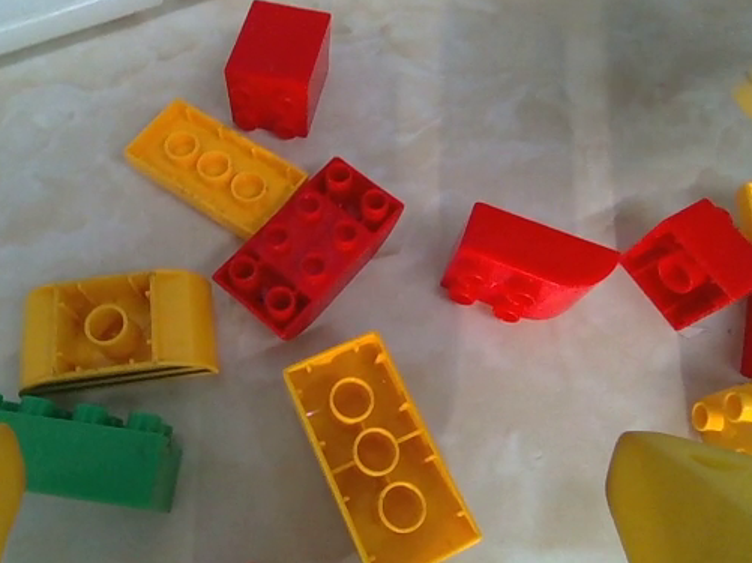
Distance check: which is closer to the gripper's fingertips, the red lego at (297,261) or the yellow lego at (407,520)?
the yellow lego
With the green brick at (81,452) as the goal, is the required motion of the red lego at (297,261) to the left or to the right in the image?
left
Judging by the image, which way, down or up, should the green brick at (81,452) go to reach the red lego at (297,261)?
up
